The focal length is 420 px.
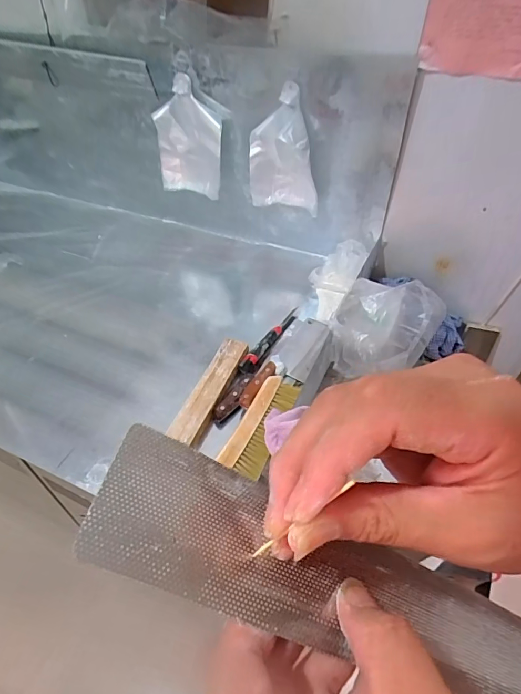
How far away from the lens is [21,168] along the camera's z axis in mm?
1424

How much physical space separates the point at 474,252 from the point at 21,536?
1599 millimetres

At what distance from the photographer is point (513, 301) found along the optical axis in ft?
3.547

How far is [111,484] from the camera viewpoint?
6.29 inches

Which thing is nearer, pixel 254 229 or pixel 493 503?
pixel 493 503

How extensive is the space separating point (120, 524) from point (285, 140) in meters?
0.943

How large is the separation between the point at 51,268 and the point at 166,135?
48.2 cm

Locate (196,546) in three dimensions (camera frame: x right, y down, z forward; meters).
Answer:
(-0.025, 0.079, 0.162)

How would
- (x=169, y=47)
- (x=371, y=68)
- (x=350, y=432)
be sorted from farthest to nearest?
(x=169, y=47)
(x=371, y=68)
(x=350, y=432)

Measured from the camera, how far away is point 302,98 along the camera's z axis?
953mm

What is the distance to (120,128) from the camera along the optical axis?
1.134m

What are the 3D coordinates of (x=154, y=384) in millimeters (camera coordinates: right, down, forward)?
(-218, 78, 857)

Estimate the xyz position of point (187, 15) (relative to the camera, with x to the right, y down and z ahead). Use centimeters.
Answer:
(-15.3, -68.6, 89.6)

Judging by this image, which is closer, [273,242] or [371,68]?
[371,68]

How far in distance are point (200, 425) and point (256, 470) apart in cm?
13.0

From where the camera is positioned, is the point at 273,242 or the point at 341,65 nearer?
the point at 341,65

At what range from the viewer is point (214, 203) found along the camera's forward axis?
117.4 cm

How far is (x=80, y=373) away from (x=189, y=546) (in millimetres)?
799

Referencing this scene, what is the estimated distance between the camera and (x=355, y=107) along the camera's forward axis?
0.908 m

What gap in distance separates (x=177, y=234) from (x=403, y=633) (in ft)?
4.132

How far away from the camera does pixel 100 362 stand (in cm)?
90.1

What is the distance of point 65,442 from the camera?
0.764 meters

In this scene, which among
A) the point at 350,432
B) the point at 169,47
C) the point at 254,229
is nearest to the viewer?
the point at 350,432
